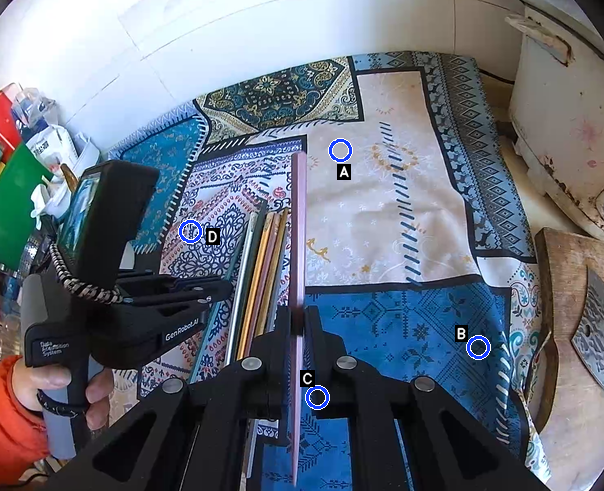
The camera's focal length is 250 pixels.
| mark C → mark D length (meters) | 0.257 |
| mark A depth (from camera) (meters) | 0.270 |
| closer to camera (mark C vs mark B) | mark C |
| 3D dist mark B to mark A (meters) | 0.241 |
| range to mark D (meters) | 0.274 |
